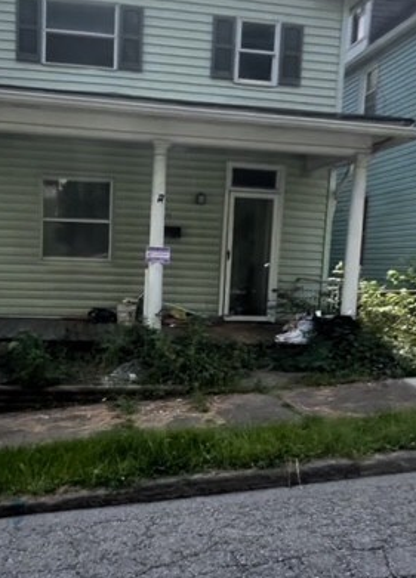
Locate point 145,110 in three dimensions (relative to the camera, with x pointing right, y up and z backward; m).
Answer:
(-0.66, 1.90, -4.67)

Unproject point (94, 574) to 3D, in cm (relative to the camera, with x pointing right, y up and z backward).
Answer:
(-49, -120, -210)

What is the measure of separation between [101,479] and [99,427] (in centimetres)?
77

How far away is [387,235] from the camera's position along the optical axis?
29.6ft

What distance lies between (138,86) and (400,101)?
18.0ft

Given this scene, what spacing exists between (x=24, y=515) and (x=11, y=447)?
0.70m

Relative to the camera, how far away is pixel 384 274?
9213mm

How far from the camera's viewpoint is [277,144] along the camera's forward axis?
530 cm

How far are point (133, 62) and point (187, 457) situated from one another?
5.11 metres

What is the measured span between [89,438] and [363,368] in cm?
300

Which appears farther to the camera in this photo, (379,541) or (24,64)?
(24,64)

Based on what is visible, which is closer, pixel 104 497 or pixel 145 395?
pixel 104 497

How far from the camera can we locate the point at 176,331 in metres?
5.24

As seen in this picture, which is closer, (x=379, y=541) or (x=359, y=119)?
(x=379, y=541)

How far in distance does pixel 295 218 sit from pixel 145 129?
2923 millimetres

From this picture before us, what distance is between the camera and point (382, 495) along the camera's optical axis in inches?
113

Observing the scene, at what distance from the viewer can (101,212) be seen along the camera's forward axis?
249 inches

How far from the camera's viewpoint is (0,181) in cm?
587

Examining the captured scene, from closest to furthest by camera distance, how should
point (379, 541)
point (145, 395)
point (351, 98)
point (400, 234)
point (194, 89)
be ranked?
point (379, 541) < point (145, 395) < point (194, 89) < point (400, 234) < point (351, 98)

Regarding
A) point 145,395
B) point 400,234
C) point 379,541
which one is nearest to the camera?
point 379,541

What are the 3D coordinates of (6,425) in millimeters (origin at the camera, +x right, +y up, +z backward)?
(-1538, -1026, -3537)

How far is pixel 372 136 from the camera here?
553 centimetres

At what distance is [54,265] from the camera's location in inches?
246
